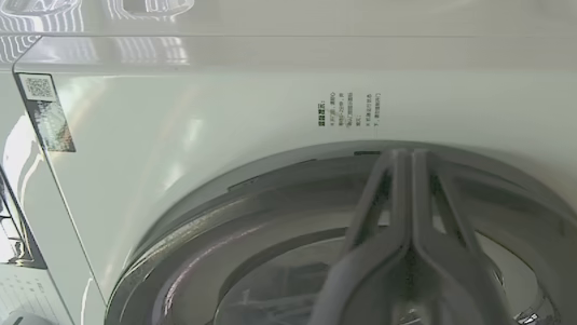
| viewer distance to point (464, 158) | 39.8 centimetres |
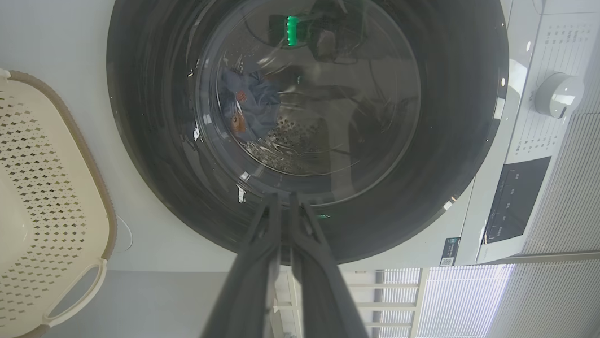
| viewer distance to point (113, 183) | 45.4 centimetres |
